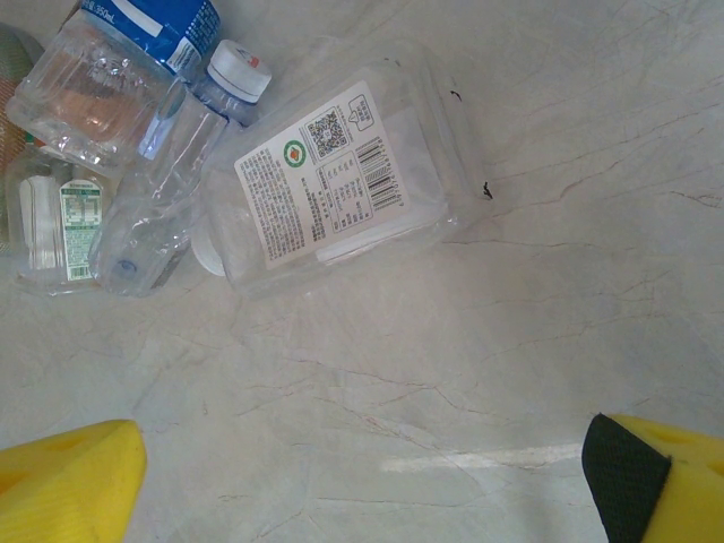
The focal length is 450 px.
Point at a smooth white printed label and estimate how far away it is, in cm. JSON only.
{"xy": [322, 181], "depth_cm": 20.4}
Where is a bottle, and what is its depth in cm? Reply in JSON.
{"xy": [92, 95], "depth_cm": 24.7}
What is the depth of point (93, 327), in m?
0.399
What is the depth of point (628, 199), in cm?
18.9
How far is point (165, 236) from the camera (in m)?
0.290
